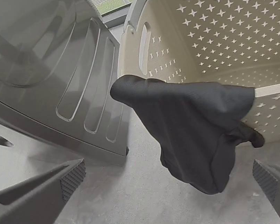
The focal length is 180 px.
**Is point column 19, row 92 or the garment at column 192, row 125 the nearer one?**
the garment at column 192, row 125

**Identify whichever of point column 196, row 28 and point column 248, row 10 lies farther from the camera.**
point column 196, row 28

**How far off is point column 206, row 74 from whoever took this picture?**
52.8 cm

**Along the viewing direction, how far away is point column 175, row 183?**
47.8 cm

